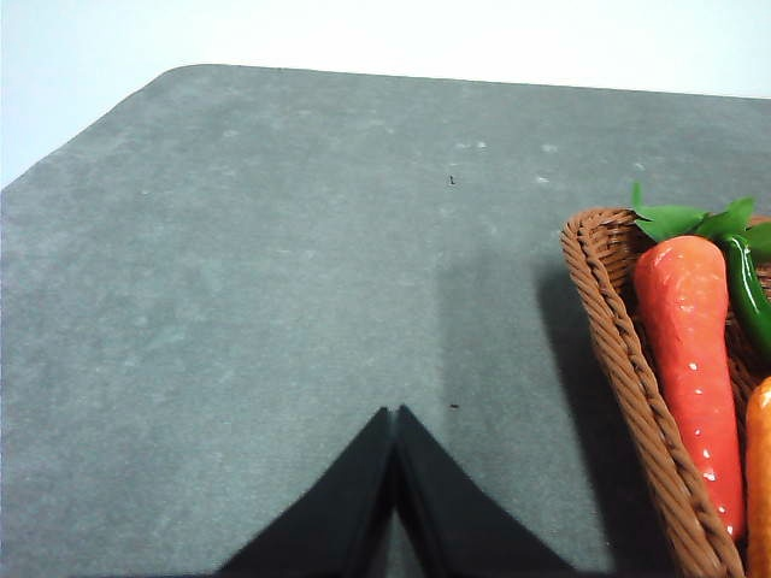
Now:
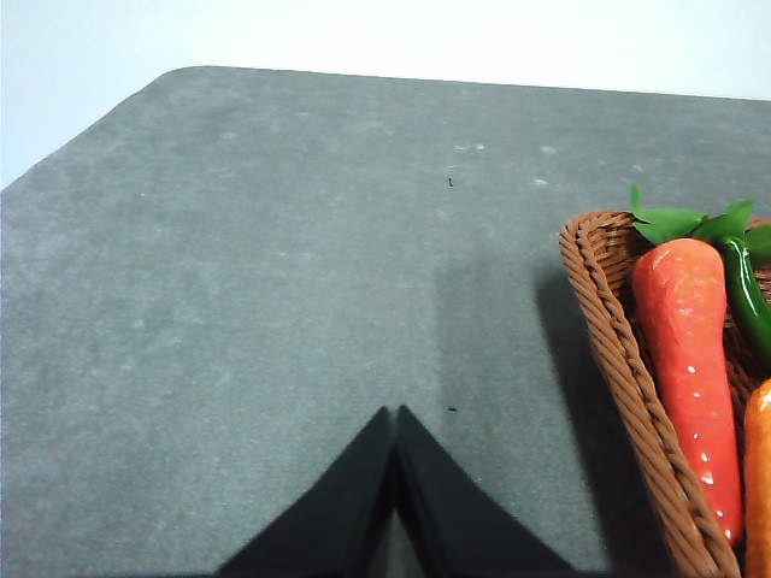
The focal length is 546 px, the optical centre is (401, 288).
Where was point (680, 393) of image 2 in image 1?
[681, 389]
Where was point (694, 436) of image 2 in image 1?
[696, 432]
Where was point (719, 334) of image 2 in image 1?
[721, 331]
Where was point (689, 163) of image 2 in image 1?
[690, 161]
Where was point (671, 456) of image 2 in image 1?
[674, 452]
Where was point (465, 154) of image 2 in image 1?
[467, 152]
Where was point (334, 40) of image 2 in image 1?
[335, 38]
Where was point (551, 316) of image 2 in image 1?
[552, 313]
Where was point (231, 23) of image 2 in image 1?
[233, 21]
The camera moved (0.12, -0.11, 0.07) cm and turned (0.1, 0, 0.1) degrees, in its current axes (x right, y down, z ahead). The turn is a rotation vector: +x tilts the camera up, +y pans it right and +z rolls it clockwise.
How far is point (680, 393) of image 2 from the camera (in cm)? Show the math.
In image 1: (681, 389)
Lens distortion: small
Corrected for the turn = (681, 389) rotated by (-0.1, 0, -0.1) degrees = (681, 389)
Disparity in y = 389 − 393 = -4 px, too small to triangulate
Depth by eye ≈ 23.3 cm
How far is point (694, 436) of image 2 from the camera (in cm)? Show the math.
In image 1: (696, 432)
Lens distortion: small
Corrected for the turn = (696, 432) rotated by (-0.1, 0, -0.1) degrees = (696, 433)
Disparity in y = 433 − 436 = -3 px, too small to triangulate
Depth by eye ≈ 22.0 cm
